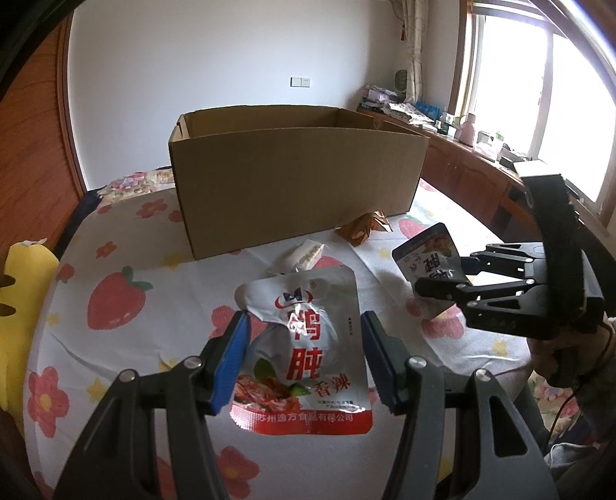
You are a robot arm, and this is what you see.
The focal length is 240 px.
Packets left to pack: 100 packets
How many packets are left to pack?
There are 100 packets left to pack.
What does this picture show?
A gripper's jaws are around a shiny food packet over a patterned bed, with a cardboard box behind it and another hand-held gripper holding a packet on the right.
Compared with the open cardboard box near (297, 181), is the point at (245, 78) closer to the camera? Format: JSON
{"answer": false}
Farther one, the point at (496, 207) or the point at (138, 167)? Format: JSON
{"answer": "point at (138, 167)"}
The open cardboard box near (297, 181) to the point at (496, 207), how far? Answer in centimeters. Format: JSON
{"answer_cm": 136.9}
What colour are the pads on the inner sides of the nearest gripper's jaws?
Blue.
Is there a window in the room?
Yes, there is.
